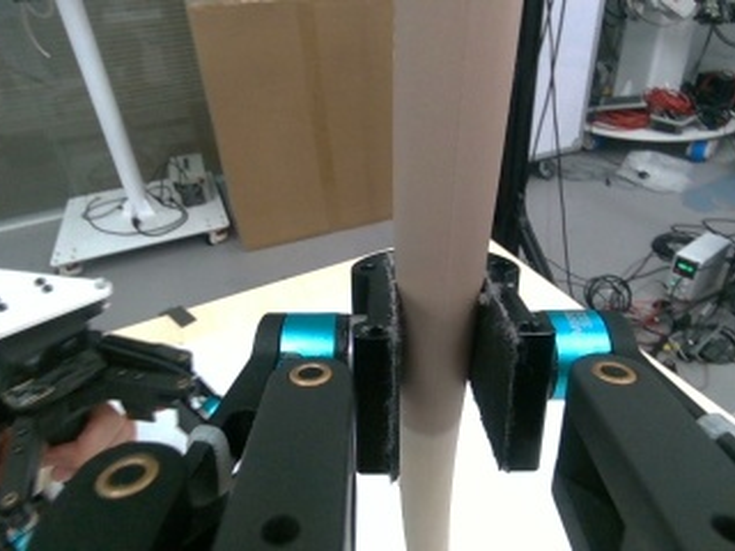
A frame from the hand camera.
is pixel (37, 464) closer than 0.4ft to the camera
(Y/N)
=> N
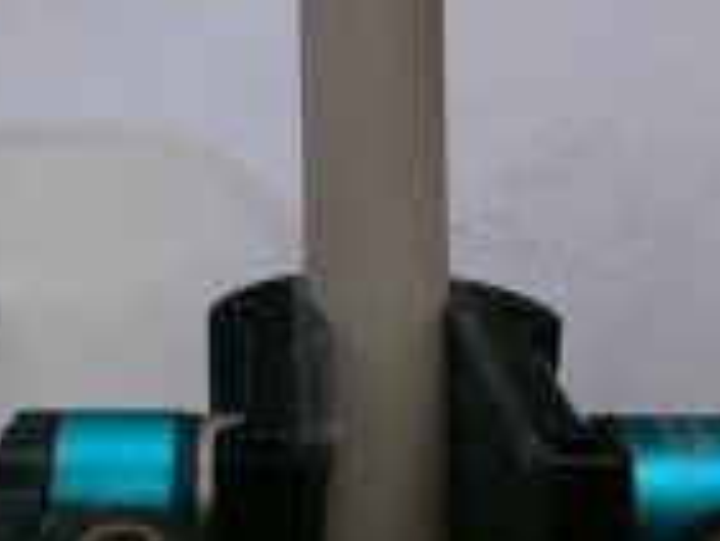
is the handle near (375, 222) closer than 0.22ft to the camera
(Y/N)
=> N
